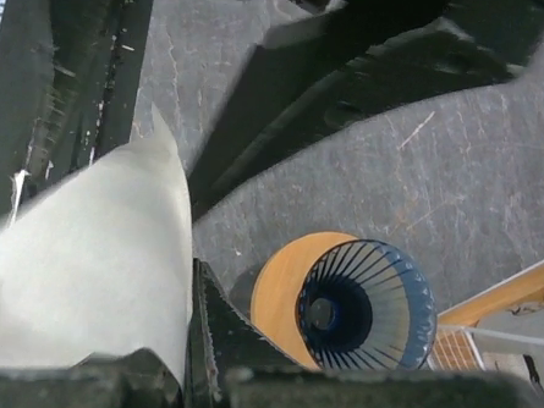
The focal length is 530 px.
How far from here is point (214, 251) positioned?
52.0 cm

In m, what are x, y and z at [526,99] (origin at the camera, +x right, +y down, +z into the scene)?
(0.299, -0.124, 0.676)

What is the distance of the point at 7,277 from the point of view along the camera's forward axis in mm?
97

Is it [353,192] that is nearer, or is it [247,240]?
[247,240]

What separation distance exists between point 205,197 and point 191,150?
38.4 cm

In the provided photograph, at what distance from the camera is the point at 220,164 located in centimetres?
14.9

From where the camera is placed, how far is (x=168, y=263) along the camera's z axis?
104 mm

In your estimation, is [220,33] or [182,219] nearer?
[182,219]

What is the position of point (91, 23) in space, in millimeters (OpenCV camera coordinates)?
(-41, -41, 114)

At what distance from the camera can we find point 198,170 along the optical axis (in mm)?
161

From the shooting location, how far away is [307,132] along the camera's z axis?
0.441 feet

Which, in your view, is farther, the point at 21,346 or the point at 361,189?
the point at 361,189

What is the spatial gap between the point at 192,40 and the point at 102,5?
18.41 inches

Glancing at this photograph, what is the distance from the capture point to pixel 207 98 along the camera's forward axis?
548mm

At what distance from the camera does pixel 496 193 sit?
636 mm

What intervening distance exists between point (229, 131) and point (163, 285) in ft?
0.22

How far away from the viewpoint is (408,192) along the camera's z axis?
23.66 inches

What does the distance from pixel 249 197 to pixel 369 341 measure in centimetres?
20.6

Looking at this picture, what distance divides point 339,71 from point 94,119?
44.2 cm

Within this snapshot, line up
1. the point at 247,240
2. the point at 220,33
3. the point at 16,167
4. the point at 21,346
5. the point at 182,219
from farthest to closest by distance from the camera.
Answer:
the point at 220,33
the point at 247,240
the point at 16,167
the point at 182,219
the point at 21,346

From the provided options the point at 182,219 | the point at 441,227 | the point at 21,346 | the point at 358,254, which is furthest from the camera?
the point at 441,227

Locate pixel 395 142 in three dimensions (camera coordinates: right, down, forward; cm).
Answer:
(13.3, -6.8, 60.8)

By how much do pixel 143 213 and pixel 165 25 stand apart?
0.48 m
